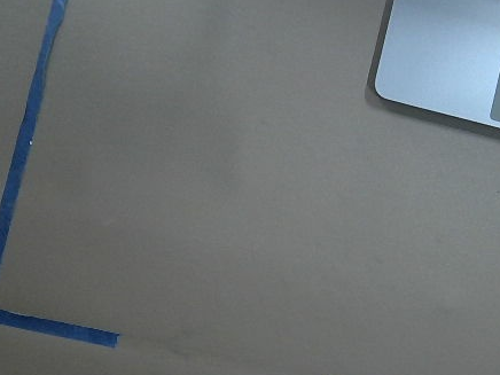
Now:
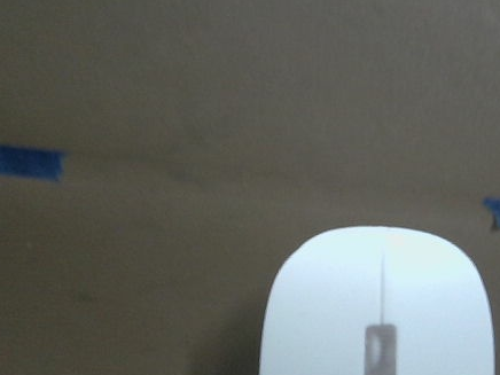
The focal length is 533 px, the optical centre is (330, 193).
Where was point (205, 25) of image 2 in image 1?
[198, 279]
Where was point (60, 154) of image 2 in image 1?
[117, 335]
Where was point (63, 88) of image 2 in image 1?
[124, 303]
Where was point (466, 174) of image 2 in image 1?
[317, 364]
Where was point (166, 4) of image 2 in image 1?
[181, 267]
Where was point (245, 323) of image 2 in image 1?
out of view
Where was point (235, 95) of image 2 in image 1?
[208, 314]
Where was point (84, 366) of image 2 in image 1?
out of view
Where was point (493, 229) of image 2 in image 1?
out of view
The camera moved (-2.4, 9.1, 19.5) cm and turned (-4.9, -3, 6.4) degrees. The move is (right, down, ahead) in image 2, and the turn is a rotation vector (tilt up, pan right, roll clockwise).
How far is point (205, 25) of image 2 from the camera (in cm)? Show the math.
Match in image 1: (198, 279)
Lens distortion: small
Corrected for the turn = (198, 279) rotated by (4.9, 3, -6.4) degrees = (236, 244)
Parallax in y = 244 - 25 = 219 px
Pixels from centre = 244 - 193 = 51 px
Depth = (focal length × move down - pixels from centre × move ahead) / parallax = (533 × 9.1 - 51 × 19.5) / 219 = (4850.3 - 994.5) / 219 = 3855.8 / 219 = 17.6 cm
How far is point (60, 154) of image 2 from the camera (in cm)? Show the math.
Match in image 1: (117, 335)
Lens distortion: small
Corrected for the turn = (117, 335) rotated by (4.9, 3, -6.4) degrees = (166, 305)
Parallax in y = 305 - 154 = 151 px
Pixels from centre = 305 - 193 = 112 px
Depth = (focal length × move down - pixels from centre × move ahead) / parallax = (533 × 9.1 - 112 × 19.5) / 151 = (4850.3 - 2184) / 151 = 2666.3 / 151 = 17.7 cm
